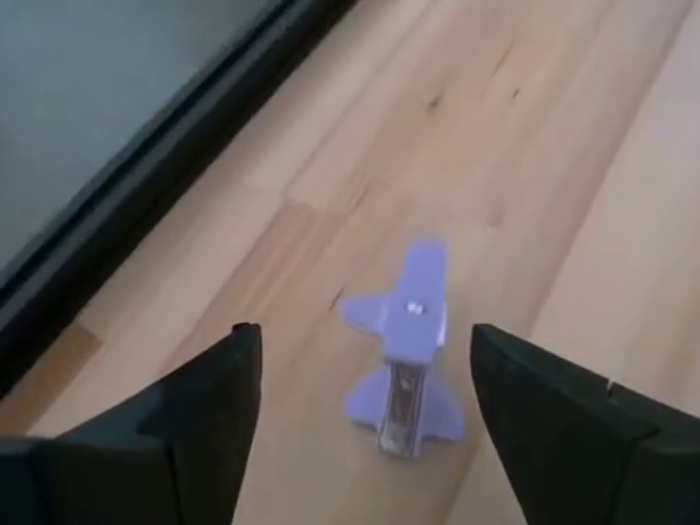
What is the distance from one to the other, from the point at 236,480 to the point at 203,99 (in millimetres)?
143

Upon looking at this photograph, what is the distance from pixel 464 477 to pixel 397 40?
0.559 feet

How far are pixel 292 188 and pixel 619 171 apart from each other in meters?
0.109

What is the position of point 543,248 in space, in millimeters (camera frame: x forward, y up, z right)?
(146, 4, 59)

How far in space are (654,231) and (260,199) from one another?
12.7cm

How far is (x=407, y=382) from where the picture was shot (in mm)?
115

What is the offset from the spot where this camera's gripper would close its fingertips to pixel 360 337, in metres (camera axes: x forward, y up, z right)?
(0.030, -0.002, -0.002)

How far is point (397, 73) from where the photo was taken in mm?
192

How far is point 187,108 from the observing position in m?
0.176

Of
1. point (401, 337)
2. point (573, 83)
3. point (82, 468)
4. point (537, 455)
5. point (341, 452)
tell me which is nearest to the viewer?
point (82, 468)

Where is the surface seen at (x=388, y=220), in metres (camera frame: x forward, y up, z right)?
(0.159, 0.014, 0.013)

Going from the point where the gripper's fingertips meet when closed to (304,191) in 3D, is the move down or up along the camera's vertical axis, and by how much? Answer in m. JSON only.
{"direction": "up", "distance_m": 0.046}

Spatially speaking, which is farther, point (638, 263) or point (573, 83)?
point (573, 83)

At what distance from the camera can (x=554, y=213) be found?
15.1 centimetres

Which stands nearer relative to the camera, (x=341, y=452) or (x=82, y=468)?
(x=82, y=468)

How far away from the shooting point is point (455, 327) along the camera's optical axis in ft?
0.452

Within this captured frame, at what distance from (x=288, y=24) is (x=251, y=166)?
67mm

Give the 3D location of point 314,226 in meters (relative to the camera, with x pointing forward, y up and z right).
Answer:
(0.162, 0.012, -0.012)

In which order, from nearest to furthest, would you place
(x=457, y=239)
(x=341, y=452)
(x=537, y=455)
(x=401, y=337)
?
(x=537, y=455) → (x=401, y=337) → (x=341, y=452) → (x=457, y=239)

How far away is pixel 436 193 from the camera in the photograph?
161 millimetres

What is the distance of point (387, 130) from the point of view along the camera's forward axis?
0.584 ft

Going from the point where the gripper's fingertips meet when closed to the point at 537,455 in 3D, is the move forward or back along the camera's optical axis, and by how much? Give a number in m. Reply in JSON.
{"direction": "back", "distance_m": 0.029}

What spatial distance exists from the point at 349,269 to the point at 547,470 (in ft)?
0.284

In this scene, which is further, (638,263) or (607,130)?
(607,130)

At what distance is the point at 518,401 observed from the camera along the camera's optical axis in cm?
8.6

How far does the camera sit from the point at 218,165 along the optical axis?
182 mm

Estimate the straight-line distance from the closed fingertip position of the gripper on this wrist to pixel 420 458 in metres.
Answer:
0.035
